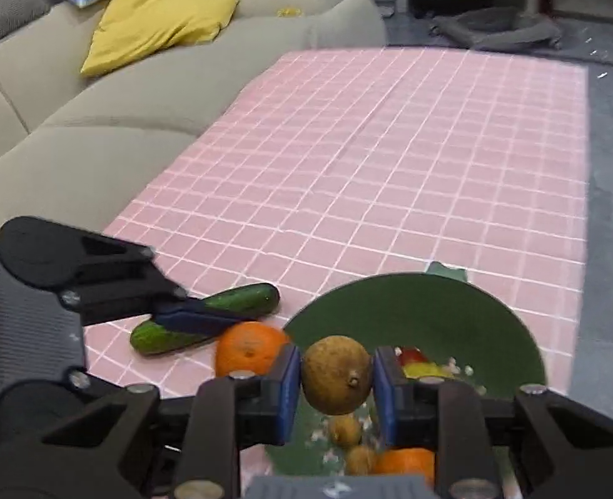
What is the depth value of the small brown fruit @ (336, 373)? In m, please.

0.121 m.

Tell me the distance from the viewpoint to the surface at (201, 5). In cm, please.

132.0 cm.

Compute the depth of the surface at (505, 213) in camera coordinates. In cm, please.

51.6 cm.

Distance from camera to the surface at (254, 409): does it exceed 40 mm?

Yes.

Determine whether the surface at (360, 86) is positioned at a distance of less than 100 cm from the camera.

Yes.

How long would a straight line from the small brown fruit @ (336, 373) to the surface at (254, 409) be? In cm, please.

3.2 cm.

